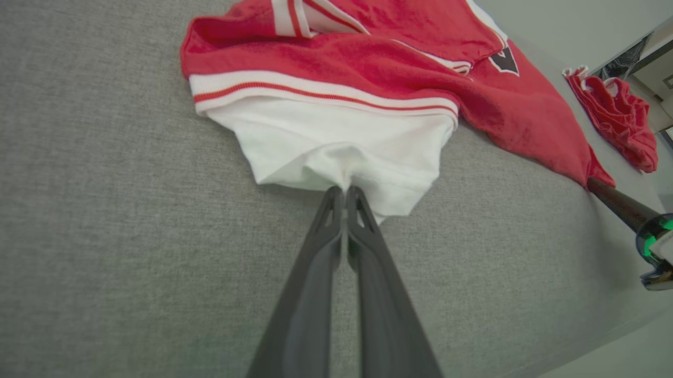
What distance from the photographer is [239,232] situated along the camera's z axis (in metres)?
0.11

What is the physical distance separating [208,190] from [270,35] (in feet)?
0.28

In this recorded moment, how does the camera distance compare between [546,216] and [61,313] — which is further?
[546,216]

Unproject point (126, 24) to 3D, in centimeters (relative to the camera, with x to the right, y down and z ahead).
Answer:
(-10.5, -7.7, 12.1)

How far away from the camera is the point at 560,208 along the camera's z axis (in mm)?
221

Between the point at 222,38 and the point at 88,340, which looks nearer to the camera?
the point at 88,340

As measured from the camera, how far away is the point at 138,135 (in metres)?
0.11

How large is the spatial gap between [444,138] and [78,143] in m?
0.17

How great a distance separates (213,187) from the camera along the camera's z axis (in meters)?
0.11

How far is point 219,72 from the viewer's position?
11.8 cm

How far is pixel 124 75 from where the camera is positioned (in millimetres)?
112

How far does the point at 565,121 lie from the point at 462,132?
13.2 centimetres

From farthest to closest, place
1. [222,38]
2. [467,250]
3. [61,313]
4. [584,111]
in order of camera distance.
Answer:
1. [584,111]
2. [467,250]
3. [222,38]
4. [61,313]

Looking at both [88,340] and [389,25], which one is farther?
[389,25]

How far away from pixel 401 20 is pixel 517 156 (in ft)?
0.49

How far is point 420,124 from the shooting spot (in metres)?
0.16

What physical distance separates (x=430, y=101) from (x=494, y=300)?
13.5cm

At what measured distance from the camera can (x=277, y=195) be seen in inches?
4.79

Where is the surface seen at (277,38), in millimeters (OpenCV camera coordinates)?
(-32, -76, 135)

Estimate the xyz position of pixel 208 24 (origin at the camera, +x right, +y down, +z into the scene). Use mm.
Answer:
(-60, -72, 116)

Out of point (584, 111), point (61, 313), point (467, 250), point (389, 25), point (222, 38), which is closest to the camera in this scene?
point (61, 313)

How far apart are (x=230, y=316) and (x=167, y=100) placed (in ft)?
0.33

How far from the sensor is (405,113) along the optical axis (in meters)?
0.16
